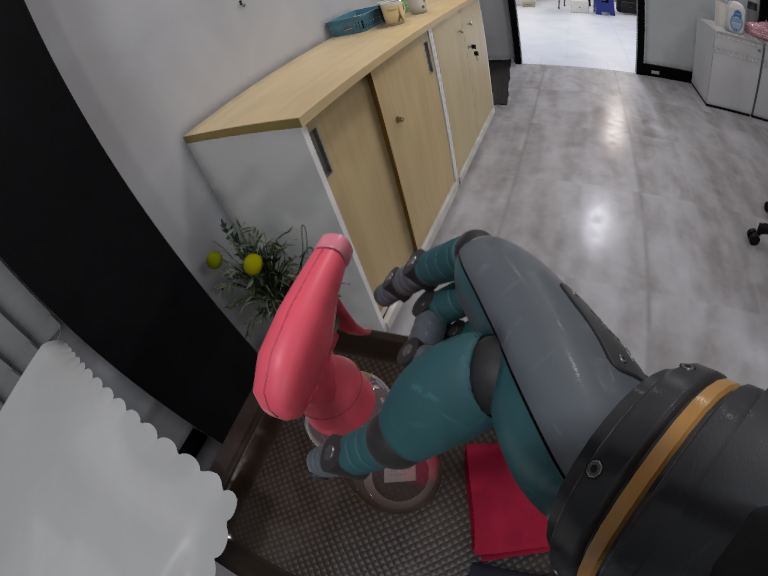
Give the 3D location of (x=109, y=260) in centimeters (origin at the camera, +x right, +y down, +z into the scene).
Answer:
(-55.0, -5.5, 63.2)

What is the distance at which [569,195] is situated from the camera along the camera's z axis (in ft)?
5.013

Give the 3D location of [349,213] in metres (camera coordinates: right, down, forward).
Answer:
(-0.094, -0.202, 1.026)

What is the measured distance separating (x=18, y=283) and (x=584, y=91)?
3068 mm

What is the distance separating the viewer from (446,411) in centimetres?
9.7

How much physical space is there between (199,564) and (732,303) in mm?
1596

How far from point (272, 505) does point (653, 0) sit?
3541 mm

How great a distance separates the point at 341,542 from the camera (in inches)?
11.99

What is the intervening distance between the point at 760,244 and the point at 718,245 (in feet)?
0.842

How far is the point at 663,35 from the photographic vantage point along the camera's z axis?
6.466ft

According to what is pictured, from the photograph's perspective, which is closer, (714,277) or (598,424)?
(598,424)

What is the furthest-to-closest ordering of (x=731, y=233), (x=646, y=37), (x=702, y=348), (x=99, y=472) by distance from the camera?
(x=646, y=37)
(x=731, y=233)
(x=702, y=348)
(x=99, y=472)

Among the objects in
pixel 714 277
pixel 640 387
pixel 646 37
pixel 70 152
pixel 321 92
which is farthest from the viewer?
pixel 646 37

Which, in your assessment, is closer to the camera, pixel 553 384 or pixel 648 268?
pixel 553 384

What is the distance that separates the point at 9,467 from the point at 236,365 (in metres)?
0.683

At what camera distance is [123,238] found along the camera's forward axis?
2.144ft

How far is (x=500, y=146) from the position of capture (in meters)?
1.909

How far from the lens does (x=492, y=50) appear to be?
2929 millimetres

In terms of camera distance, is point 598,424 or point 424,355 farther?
point 424,355

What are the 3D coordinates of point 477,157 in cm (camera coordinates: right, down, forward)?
(48.7, -67.9, 188.0)

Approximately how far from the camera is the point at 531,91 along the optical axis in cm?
233.8

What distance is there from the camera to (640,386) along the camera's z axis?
64 mm

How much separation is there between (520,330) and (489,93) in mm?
2383
